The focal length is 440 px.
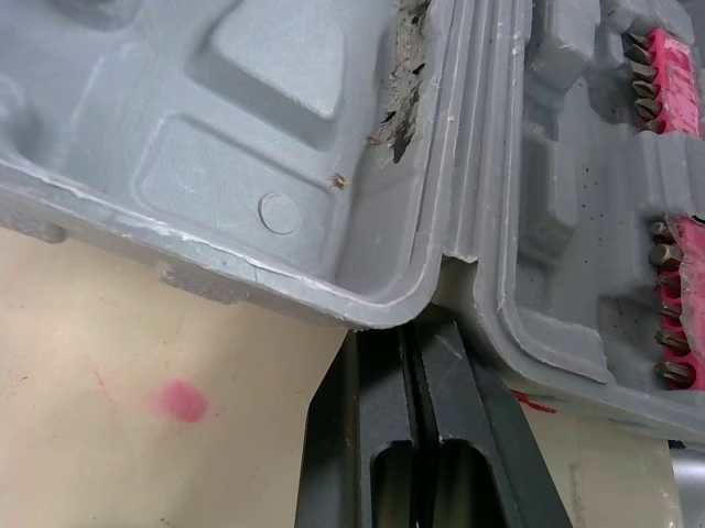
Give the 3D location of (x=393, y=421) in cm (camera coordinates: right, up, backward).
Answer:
(0.6, -2.2, -6.0)

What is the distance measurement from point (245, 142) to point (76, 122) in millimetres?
31

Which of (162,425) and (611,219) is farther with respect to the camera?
(611,219)

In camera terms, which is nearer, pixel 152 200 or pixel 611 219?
pixel 152 200

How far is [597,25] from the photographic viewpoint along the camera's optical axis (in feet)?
0.461

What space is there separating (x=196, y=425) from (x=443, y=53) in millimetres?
94

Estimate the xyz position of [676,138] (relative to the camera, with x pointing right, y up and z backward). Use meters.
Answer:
(0.096, 0.037, -0.128)

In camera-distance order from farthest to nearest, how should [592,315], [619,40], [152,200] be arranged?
[619,40] > [592,315] > [152,200]

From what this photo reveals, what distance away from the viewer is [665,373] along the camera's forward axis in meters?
0.108

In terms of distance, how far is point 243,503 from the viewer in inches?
3.42

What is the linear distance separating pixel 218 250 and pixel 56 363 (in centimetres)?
5.3

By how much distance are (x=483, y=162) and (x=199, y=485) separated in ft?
0.279

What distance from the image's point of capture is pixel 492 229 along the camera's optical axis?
0.080 meters

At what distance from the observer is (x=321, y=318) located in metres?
0.068

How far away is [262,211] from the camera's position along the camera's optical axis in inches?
3.55

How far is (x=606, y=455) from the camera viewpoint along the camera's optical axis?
0.375ft

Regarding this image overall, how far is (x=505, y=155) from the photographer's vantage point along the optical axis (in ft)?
0.284

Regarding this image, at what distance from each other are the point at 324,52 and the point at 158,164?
49mm

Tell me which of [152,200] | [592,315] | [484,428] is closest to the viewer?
[484,428]

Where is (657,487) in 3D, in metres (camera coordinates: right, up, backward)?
(0.083, -0.061, -0.117)

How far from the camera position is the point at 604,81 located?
149 millimetres

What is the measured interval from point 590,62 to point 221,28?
0.107 m

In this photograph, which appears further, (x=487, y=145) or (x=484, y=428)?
(x=487, y=145)
